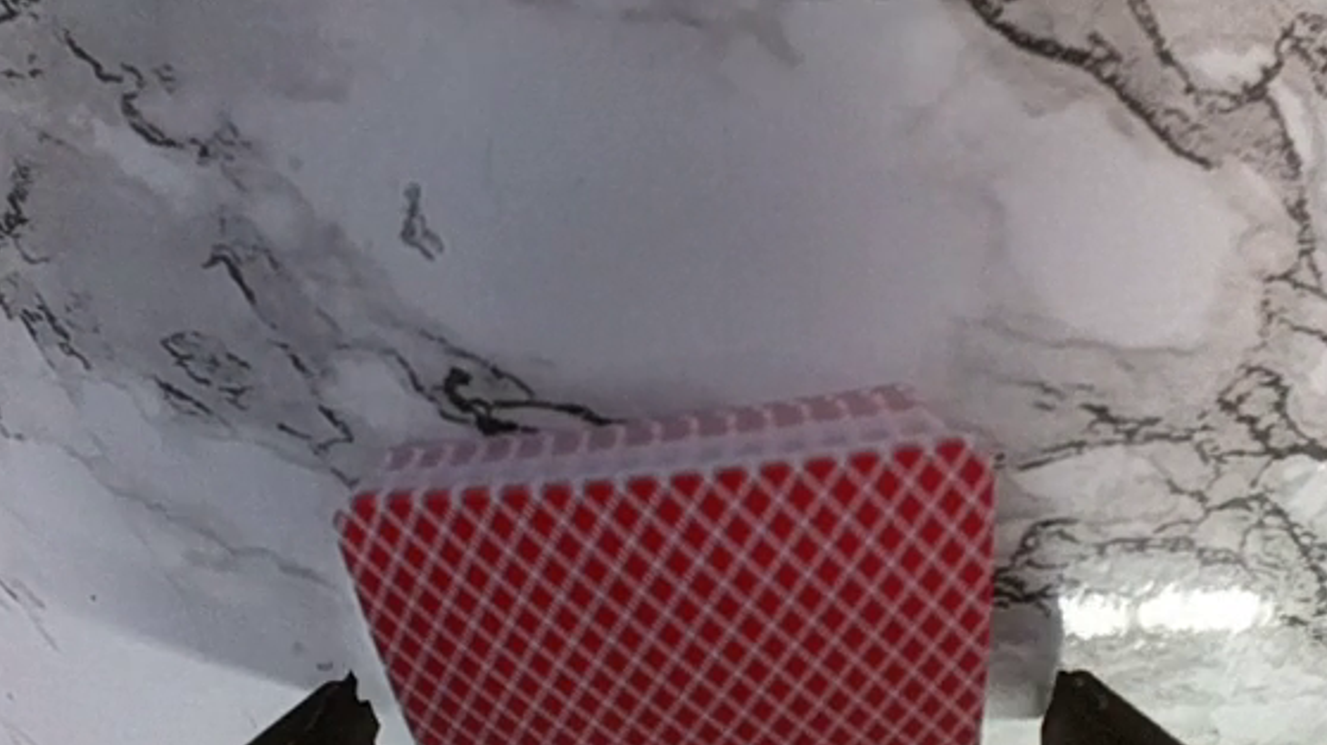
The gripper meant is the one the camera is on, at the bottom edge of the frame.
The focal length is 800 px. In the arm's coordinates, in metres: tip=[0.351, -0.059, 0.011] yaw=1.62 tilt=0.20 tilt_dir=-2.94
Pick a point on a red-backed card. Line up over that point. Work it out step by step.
Red-backed card: at (681, 643)
Spot straight below the gripper: (706, 734)
Offset right in the picture: about -0.001 m
Offset up in the picture: about 0.025 m
Picture right, in the arm's axes = (cos(yaw), sin(yaw)) = (cos(1.62), sin(1.62)) = (-0.049, 0.999)
Picture up, in the arm's axes = (-sin(yaw), cos(yaw)) = (-0.999, -0.049)
Move = offset right * picture right + offset up * picture up = -0.001 * (-0.049, 0.999) + 0.025 * (-0.999, -0.049) = (-0.025, -0.002) m
New position = tip + move = (0.351, -0.059) + (-0.025, -0.002) = (0.326, -0.061) m
Distance to move = sqrt((-0.025)^2 + (-0.002)^2) = 0.025 m
Already lined up (within 0.02 m)? 0.025 >= 0.02, so no
